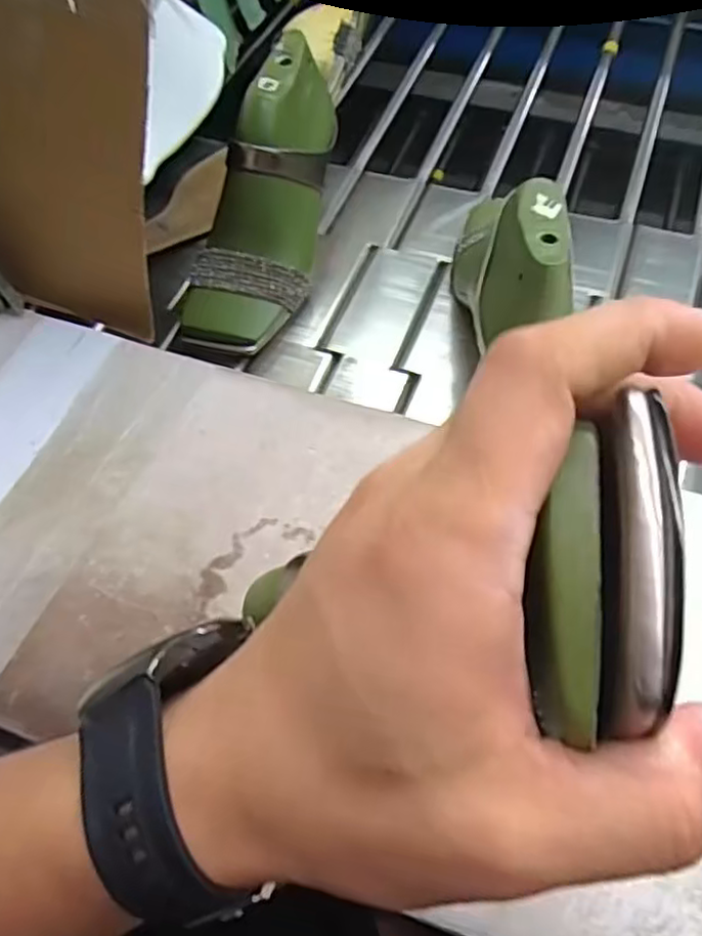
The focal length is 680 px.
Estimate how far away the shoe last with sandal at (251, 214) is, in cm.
52.5
